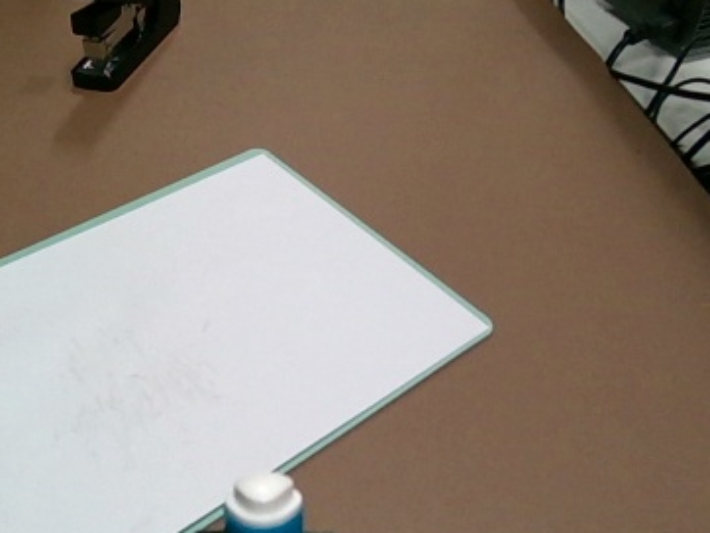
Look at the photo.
the depth at the spot at <669, 447>?
1. 166mm
2. 789mm
3. 362mm
-> 3
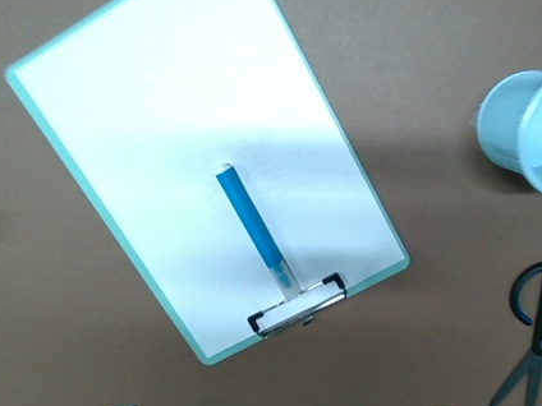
the depth at the spot at <41, 97>?
1. 206mm
2. 440mm
3. 942mm
-> 2
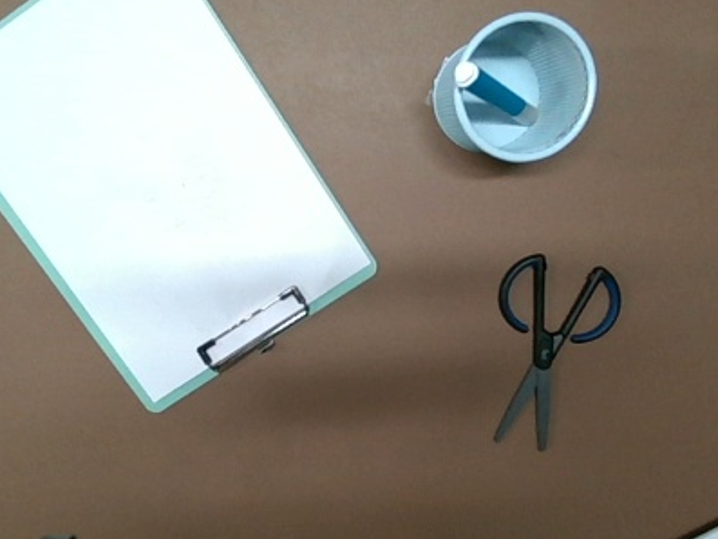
the depth at the spot at <11, 458>?
1. 567mm
2. 317mm
-> 1
